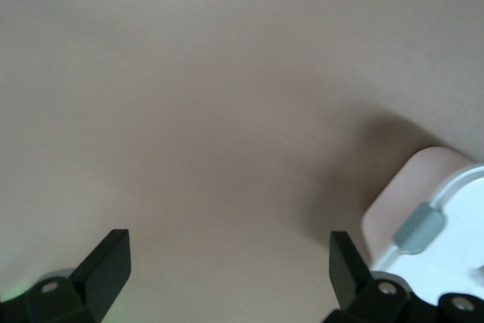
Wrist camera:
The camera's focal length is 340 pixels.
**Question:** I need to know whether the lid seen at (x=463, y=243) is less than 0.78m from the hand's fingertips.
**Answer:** Yes.

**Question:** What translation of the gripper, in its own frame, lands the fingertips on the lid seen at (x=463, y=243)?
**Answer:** Right by 0.269m, down by 0.109m, forward by 0.238m.

